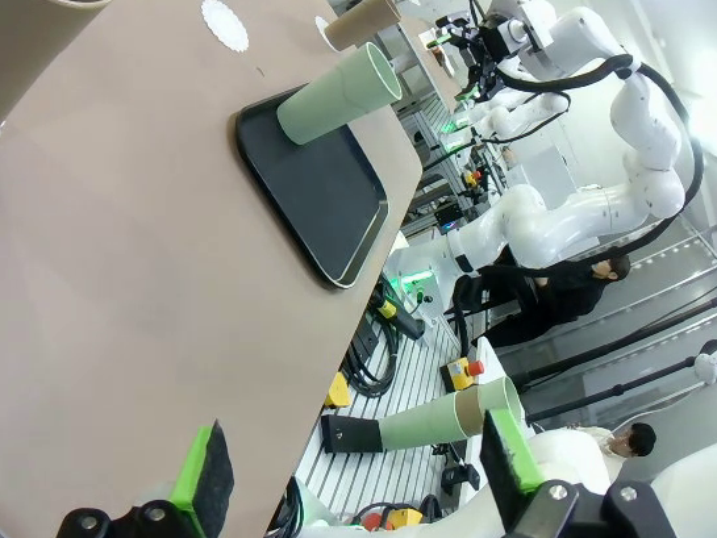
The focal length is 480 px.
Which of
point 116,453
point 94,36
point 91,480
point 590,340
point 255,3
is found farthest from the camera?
point 590,340

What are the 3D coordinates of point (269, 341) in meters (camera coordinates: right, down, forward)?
(-0.087, 0.070, 0.455)

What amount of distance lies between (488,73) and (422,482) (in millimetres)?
766

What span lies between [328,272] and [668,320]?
3540 millimetres

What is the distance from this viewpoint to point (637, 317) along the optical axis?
3.679m

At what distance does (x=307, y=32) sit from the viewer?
0.862 m

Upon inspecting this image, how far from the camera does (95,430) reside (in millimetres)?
265

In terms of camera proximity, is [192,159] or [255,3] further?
[255,3]

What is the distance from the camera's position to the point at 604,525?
8.6 cm

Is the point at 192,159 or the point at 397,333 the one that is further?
the point at 397,333

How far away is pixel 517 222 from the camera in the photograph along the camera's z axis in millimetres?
997

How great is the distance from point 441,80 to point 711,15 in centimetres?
223.2

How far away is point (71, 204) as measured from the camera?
0.308 meters

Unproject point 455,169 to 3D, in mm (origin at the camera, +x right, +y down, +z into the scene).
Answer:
(517, -531, 2457)

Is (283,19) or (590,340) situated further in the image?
(590,340)

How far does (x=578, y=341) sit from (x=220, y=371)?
13.586ft

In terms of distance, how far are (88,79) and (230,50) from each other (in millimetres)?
272

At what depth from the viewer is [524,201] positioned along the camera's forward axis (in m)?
1.005

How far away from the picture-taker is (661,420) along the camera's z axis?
2713 mm

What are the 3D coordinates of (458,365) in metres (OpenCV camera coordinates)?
(0.259, 0.250, 1.201)

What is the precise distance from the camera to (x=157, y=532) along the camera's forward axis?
85mm

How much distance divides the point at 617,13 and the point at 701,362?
4.232 metres

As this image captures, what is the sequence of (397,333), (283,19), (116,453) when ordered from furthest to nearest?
(397,333) > (283,19) > (116,453)
